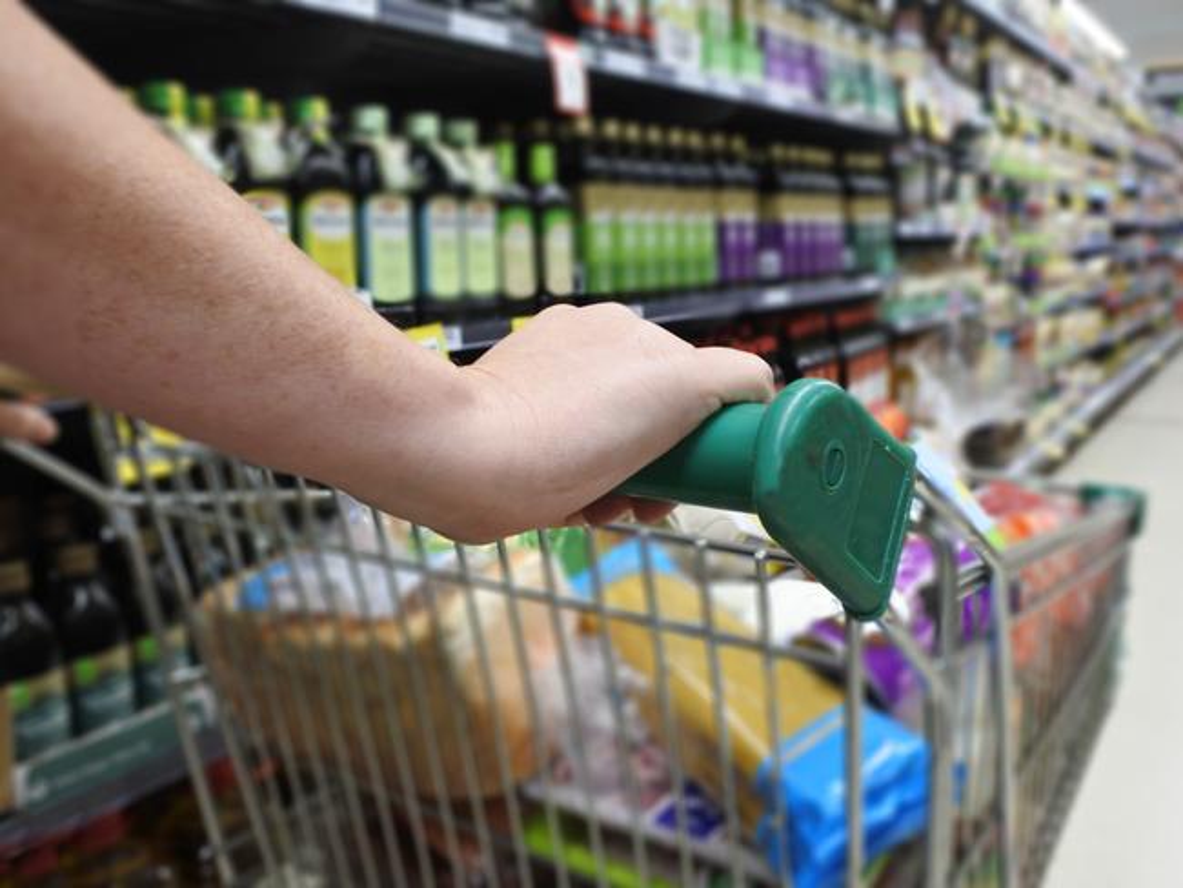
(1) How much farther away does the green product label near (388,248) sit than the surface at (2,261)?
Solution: Close to 0.787 m.
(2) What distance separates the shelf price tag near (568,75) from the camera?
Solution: Depth: 1.676 m.
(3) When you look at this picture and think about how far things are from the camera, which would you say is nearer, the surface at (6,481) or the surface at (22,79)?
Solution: That's the surface at (22,79).
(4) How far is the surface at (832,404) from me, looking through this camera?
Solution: About 0.791 m from the camera.
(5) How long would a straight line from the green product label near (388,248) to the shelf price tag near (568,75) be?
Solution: roughly 0.332 m
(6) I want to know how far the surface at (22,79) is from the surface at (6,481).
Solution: Best guess: 1.087 m.
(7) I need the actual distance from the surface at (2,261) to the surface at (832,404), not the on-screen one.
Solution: Close to 0.426 m.
